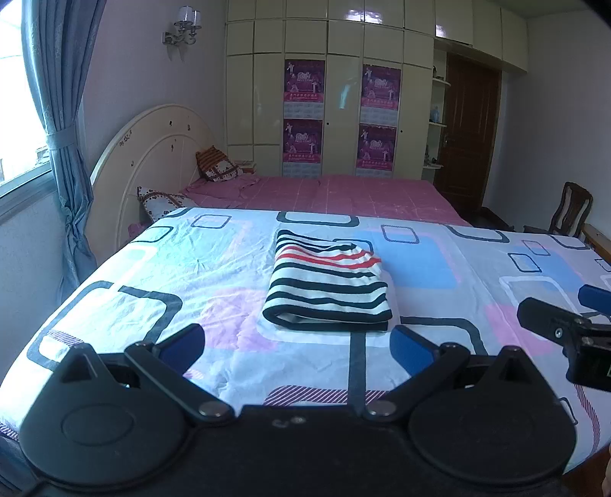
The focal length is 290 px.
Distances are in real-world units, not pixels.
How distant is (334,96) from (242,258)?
2283 mm

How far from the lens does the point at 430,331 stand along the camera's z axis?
1.412 feet

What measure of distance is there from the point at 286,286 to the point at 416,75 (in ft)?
8.752

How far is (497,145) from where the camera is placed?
269.4cm

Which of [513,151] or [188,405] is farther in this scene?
[513,151]

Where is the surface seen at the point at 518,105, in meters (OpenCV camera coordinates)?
(2.560, -1.780, 2.150)

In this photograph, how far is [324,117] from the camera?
2.397 meters

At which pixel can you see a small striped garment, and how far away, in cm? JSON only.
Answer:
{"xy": [328, 285], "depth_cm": 48.9}

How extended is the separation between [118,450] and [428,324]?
0.490 metres

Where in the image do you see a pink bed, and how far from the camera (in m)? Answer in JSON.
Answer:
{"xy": [344, 195], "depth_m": 1.731}

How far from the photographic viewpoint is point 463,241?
734mm

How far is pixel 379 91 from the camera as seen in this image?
2.224m

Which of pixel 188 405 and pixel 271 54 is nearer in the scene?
pixel 188 405

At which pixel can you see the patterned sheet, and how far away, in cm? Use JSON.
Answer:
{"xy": [153, 275], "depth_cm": 53.3}

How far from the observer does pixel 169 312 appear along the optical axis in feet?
1.465

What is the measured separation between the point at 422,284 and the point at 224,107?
8.052ft

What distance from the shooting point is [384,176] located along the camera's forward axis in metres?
2.656

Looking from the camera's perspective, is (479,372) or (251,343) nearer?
(479,372)

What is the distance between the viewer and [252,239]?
2.297 ft

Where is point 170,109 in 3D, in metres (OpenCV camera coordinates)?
(-0.744, -0.876, 1.370)

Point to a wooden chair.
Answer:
(569, 208)
